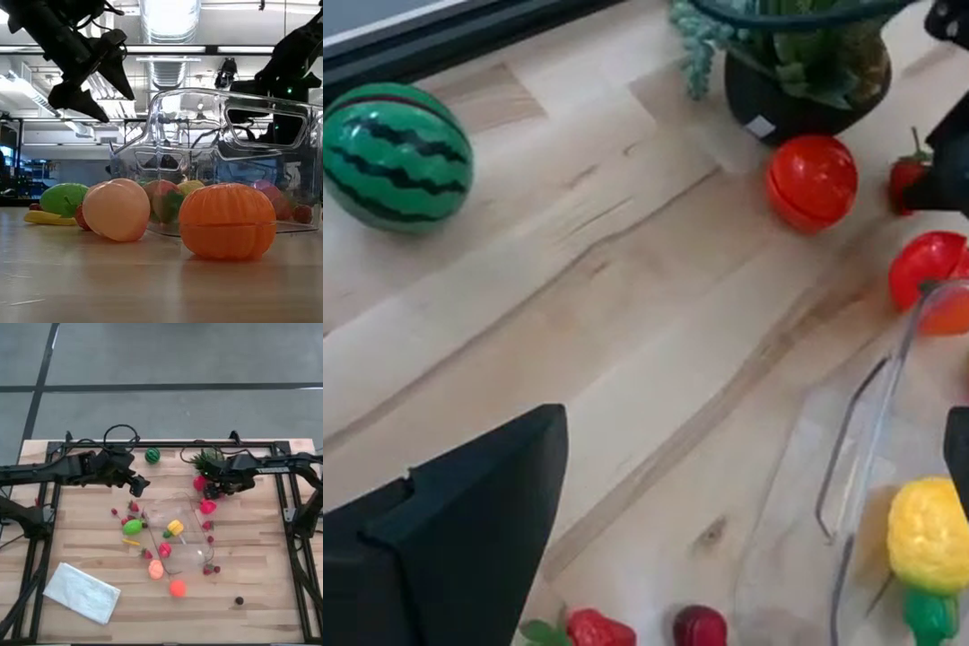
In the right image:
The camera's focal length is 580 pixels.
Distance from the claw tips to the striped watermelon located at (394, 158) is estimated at 0.202 metres.
